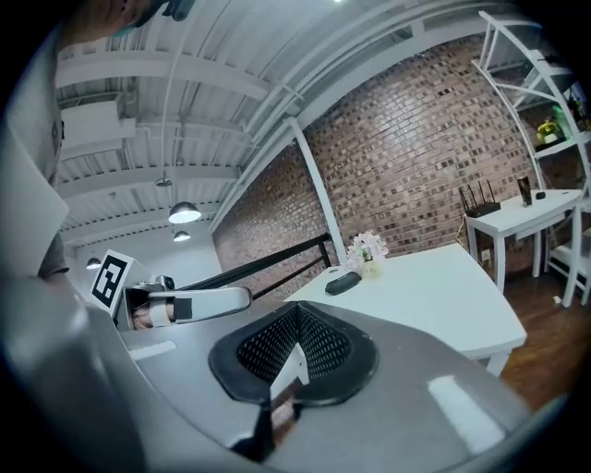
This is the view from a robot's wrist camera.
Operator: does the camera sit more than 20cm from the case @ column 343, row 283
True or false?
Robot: True.
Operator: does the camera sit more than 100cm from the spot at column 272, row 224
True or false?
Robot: True.
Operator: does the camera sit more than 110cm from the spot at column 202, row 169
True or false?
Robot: True.
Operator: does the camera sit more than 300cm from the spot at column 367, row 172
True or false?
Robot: False.
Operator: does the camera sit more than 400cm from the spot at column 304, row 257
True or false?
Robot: False.
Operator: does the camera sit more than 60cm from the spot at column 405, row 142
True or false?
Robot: True.
